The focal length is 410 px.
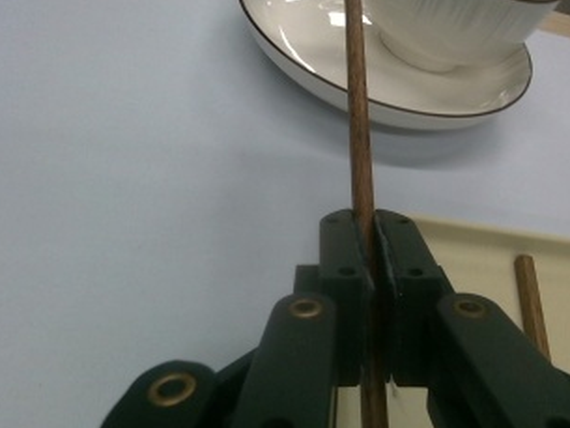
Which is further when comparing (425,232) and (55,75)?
(55,75)

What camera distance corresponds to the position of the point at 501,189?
21.1 centimetres

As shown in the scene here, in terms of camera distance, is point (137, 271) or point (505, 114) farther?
point (505, 114)

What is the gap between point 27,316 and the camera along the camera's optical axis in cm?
14.1

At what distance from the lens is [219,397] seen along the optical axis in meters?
0.06

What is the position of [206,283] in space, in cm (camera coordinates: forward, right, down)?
(15.6, -2.9, 2.6)

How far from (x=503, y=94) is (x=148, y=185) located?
196mm

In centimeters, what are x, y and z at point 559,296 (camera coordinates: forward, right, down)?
(17.3, 12.6, 3.8)

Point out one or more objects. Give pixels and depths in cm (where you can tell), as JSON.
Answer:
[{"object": "bowl", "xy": [451, 23], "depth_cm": 19.4}, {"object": "plate", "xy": [341, 83]}, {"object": "chopstick", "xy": [359, 114], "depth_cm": 12.9}]

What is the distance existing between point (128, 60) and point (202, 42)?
0.04 metres

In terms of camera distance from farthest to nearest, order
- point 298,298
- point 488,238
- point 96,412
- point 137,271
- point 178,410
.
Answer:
point 488,238 > point 137,271 > point 96,412 > point 298,298 > point 178,410

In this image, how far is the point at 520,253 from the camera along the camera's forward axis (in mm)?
181

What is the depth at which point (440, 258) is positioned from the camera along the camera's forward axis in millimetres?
172

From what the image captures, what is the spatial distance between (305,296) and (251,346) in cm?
7.8

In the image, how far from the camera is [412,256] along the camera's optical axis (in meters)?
0.08

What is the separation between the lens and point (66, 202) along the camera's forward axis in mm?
167

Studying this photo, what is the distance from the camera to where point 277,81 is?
0.750 feet

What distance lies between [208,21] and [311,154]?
0.11 metres
